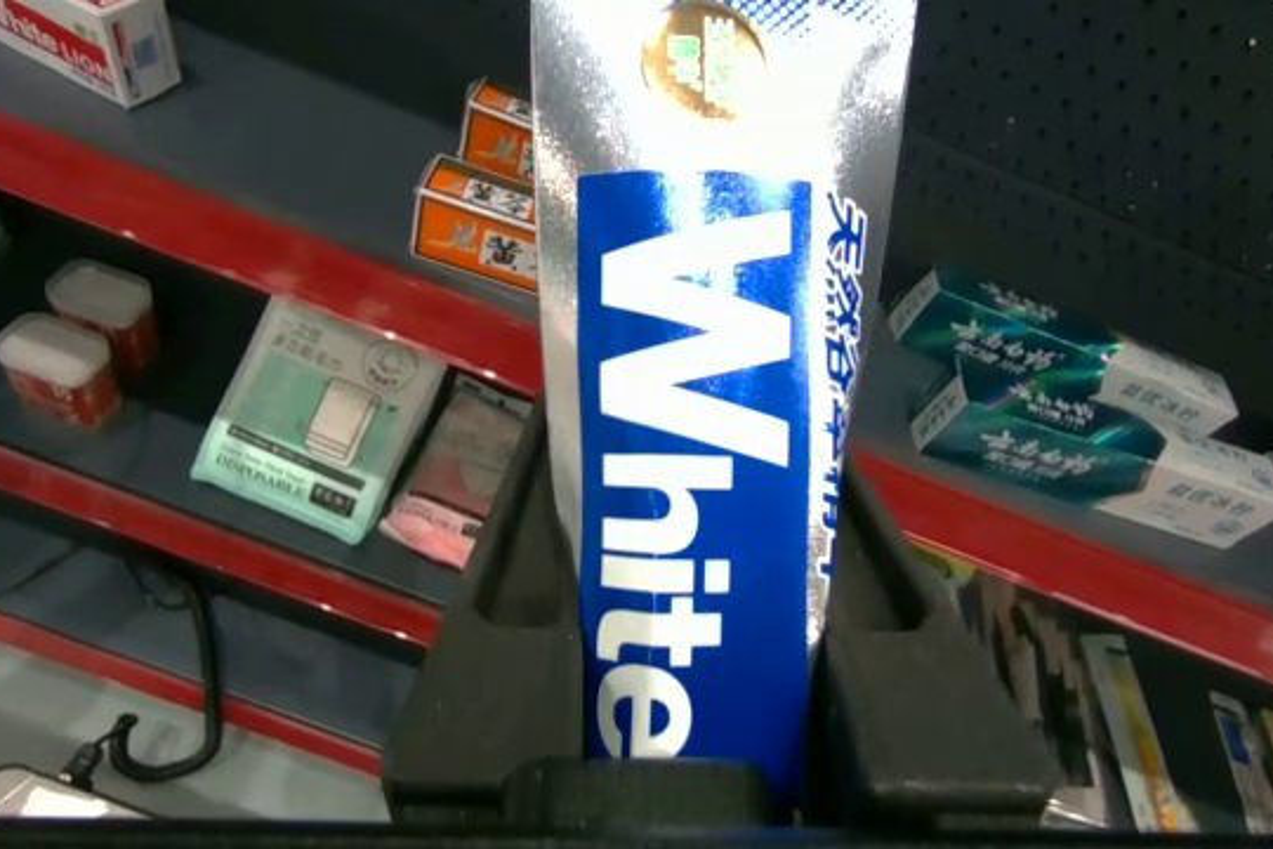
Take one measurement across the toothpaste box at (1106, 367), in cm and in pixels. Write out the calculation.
True span ≈ 22.1 cm
Edge pixels: (902, 299), (1235, 410)
Span in pixels = √((1235 − 902)² + (410 − 299)²) = 351 px
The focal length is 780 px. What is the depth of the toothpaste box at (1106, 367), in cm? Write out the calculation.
Depth = focal length × true span ÷ span in pixels = 780 × 22.1 ÷ 351 = 49.1 cm
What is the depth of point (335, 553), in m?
0.750
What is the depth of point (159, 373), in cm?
81.0
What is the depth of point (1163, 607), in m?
0.446
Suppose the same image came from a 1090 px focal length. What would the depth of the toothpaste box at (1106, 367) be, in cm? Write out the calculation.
Depth = focal length × true span ÷ span in pixels = 1090 × 22.1 ÷ 351 = 68.6 cm
